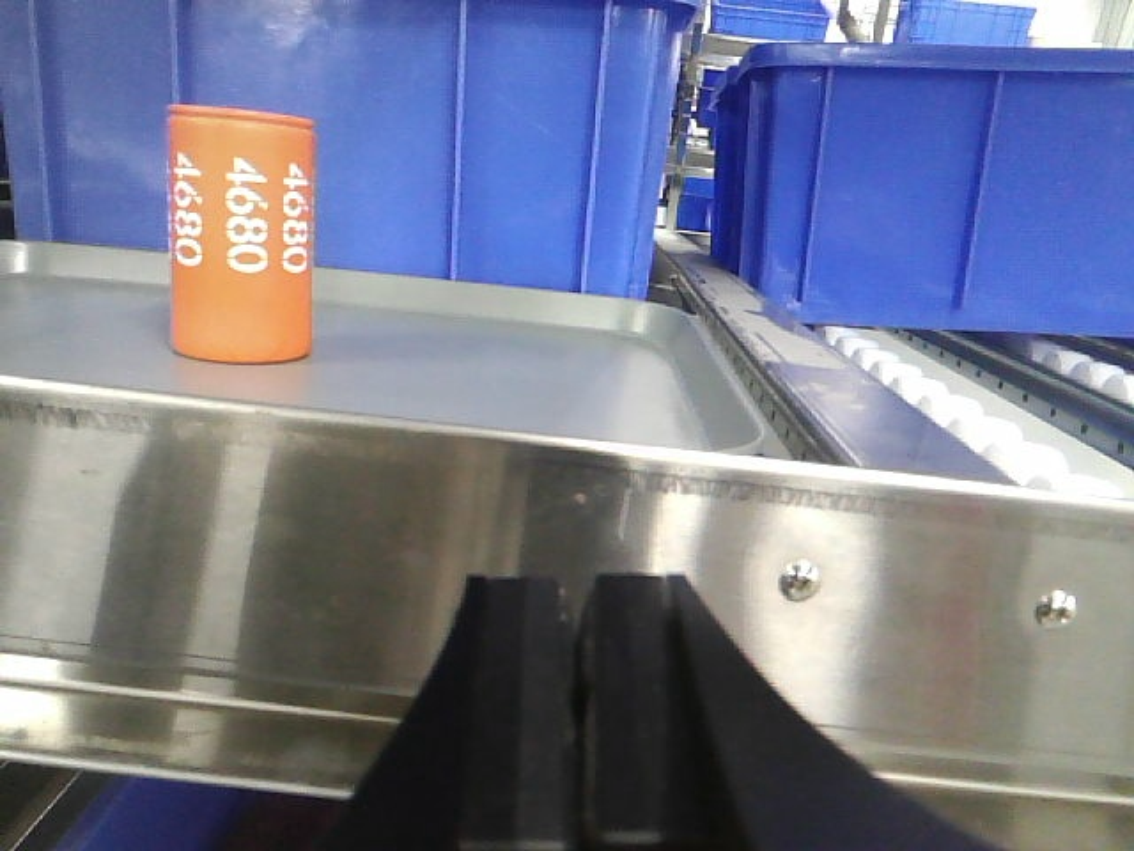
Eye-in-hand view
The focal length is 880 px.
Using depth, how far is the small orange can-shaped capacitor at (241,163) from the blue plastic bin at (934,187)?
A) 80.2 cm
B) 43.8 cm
B
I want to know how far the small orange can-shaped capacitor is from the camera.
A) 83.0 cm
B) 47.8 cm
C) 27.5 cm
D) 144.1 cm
C
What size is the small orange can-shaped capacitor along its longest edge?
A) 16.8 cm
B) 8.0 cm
B
